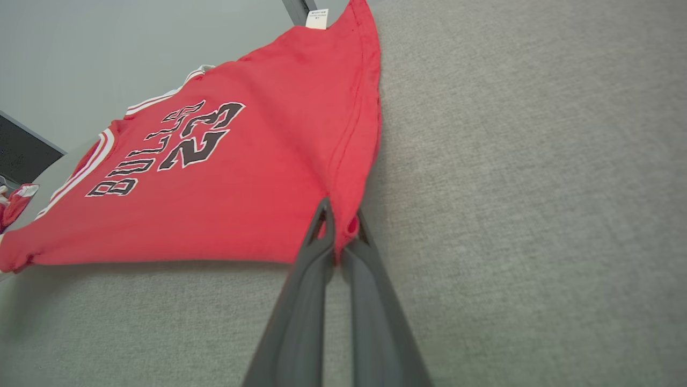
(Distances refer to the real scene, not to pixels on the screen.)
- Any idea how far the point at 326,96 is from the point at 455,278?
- approx. 15.5cm
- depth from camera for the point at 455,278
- approx. 11.6cm
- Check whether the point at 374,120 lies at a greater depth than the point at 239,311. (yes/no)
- yes
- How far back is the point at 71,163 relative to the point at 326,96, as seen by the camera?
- approx. 21.3cm
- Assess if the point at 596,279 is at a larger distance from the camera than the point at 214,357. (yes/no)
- no
